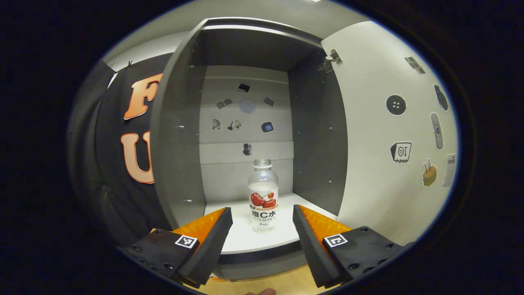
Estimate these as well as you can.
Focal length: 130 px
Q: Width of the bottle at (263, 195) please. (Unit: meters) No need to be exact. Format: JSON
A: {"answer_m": 0.06}
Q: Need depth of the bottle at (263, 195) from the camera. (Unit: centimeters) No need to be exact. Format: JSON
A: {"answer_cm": 24}
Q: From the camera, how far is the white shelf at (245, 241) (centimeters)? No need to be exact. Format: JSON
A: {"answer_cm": 22}
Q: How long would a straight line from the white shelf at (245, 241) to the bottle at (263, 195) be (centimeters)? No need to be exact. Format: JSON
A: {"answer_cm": 14}
